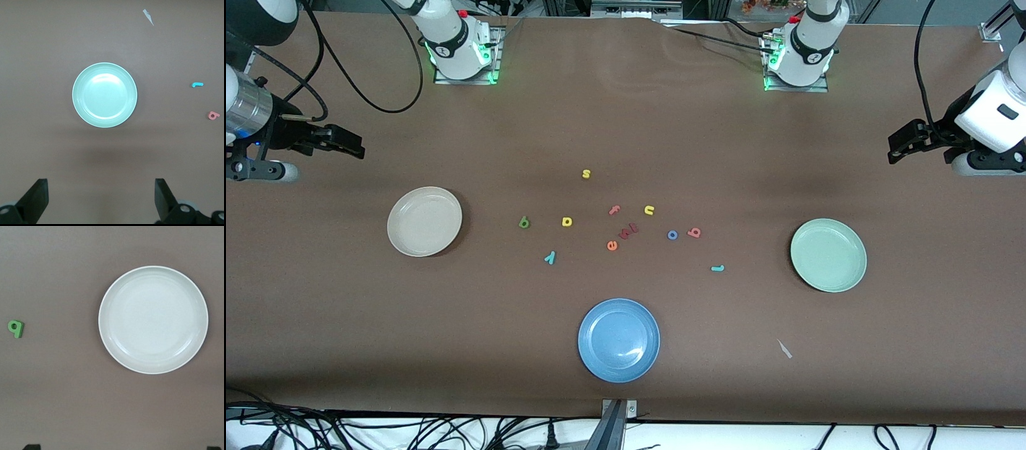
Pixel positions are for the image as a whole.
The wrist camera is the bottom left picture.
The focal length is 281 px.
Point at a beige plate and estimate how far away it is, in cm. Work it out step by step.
Pixel: (153, 319)
Opposite edges: (97, 320), (208, 320)
Size in pixels = 208 - 97 = 111 px
True size: about 19.9 cm
Distance from the camera = focal length * true size / size in pixels = 281 * 19.9 / 111 = 50.4 cm
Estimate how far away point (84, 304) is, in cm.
51.9
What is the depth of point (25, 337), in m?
0.537
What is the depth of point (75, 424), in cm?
59.4
